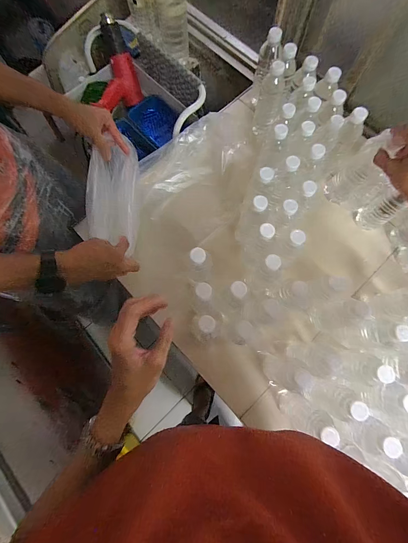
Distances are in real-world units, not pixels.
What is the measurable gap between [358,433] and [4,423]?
0.683 m

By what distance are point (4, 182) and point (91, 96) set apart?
515mm

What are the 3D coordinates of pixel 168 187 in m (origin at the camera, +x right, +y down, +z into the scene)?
(-0.092, -0.218, 0.652)

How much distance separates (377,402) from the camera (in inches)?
17.20

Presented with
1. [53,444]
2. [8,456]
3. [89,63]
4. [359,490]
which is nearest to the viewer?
[359,490]

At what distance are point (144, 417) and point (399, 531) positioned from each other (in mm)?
1315

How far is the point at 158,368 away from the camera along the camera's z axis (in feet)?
0.967

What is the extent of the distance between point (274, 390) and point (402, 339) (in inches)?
10.24

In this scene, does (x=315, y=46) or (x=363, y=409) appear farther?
(x=315, y=46)

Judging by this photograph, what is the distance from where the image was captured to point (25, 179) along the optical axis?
19.47 inches

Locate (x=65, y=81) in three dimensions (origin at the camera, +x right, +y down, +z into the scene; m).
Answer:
(-0.699, -0.962, 1.276)

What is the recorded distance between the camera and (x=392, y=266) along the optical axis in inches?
23.76

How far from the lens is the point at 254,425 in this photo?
52.0cm

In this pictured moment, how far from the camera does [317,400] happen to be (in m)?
0.500

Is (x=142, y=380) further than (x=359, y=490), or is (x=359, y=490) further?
(x=142, y=380)

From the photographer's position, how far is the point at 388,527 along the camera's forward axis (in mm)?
169

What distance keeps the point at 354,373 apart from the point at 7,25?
237.4cm

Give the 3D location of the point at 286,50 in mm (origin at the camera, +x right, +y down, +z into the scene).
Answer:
(182, -486, 557)

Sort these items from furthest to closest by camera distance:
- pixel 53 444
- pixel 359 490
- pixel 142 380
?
pixel 53 444
pixel 142 380
pixel 359 490

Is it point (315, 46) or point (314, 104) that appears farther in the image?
point (315, 46)

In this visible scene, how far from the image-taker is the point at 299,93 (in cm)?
55.6

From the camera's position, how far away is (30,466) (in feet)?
1.660

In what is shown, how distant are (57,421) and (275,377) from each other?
554mm
